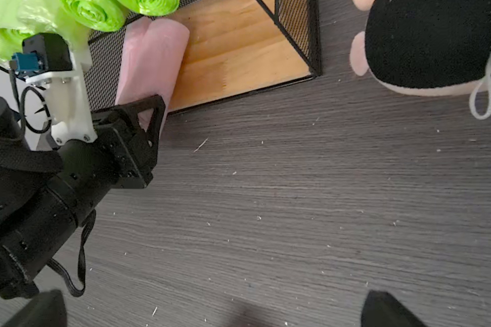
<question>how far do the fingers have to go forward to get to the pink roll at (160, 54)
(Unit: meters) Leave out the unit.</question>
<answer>0.342</answer>
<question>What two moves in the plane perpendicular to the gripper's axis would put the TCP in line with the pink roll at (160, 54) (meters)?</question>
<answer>left: 0.076, down: 0.038</answer>
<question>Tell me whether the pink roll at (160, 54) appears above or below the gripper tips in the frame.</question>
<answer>above</answer>
